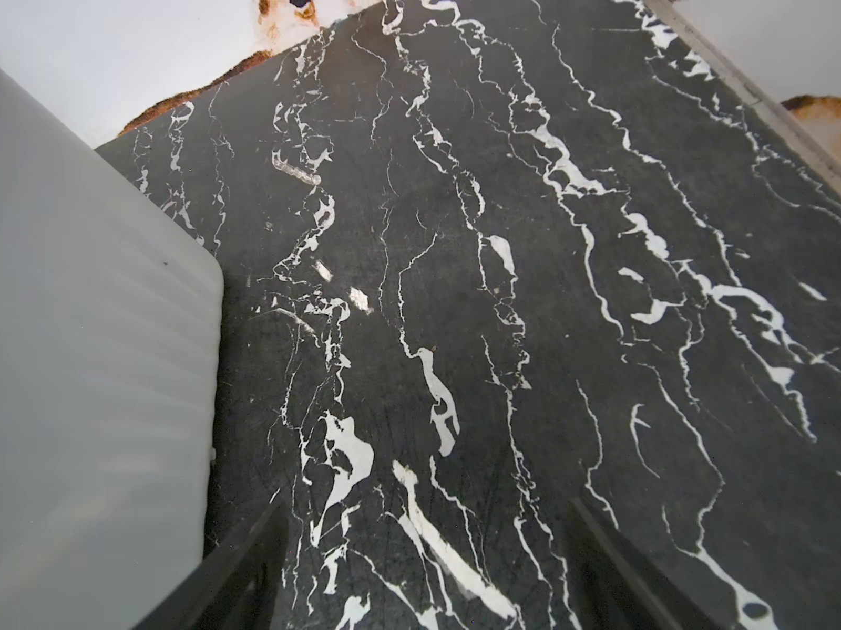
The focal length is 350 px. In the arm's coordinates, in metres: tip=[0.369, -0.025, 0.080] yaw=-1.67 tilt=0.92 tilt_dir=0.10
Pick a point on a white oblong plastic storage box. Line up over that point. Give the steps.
White oblong plastic storage box: at (81, 292)
Spot straight below the gripper: (468, 511)
Gap right in the picture ≈ -0.138 m
Gap up in the picture ≈ 0.074 m
Picture right, in the arm's axes = (cos(yaw), sin(yaw)) = (cos(-1.67), sin(-1.67)) = (-0.099, -0.995)
Picture up, in the arm's axes = (-sin(yaw), cos(yaw)) = (0.995, -0.099)
Move = gap right × picture right + gap up × picture up = -0.138 × (-0.099, -0.995) + 0.074 × (0.995, -0.099) = (0.087, 0.130) m
Goal = tip + move = (0.369, -0.025) + (0.087, 0.130) = (0.456, 0.105) m
Distance to move = √(0.087² + 0.130²) = 0.156 m
Lined up before moving (within 0.02 m)? 0.156 ≥ 0.02, so no
